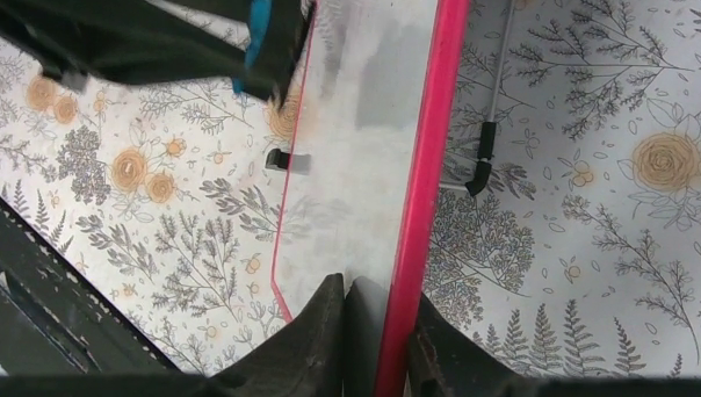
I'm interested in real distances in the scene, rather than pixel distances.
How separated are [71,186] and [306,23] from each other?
15.01 inches

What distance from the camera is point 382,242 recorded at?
0.378ft

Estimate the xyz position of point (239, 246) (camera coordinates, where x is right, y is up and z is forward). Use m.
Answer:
(-0.092, -0.041, 0.426)

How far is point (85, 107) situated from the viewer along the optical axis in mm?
508

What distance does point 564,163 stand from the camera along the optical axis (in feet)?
1.131

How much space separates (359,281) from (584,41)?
307mm

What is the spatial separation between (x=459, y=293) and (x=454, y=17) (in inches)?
10.96

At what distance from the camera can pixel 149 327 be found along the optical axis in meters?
0.447

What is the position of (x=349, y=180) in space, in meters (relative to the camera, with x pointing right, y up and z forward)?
(0.000, 0.005, 0.151)

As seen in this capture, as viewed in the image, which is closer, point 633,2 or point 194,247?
point 633,2

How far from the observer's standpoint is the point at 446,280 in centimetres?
36.1

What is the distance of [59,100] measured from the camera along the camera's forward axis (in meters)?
0.521

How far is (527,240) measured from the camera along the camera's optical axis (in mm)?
346

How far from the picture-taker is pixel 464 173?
0.368m

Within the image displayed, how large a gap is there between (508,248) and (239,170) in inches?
9.11

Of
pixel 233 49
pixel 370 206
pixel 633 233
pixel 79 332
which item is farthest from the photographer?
pixel 79 332

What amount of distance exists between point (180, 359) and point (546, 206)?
32.4 cm

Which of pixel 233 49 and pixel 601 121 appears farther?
pixel 601 121

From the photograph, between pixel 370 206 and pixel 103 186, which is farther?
pixel 103 186

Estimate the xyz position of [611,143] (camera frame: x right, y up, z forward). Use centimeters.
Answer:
(17.8, 3.8, 33.6)

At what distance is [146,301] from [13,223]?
185 mm

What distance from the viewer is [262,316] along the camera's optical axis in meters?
0.409

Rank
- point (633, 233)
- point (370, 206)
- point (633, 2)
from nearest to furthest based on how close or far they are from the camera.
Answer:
point (370, 206), point (633, 233), point (633, 2)
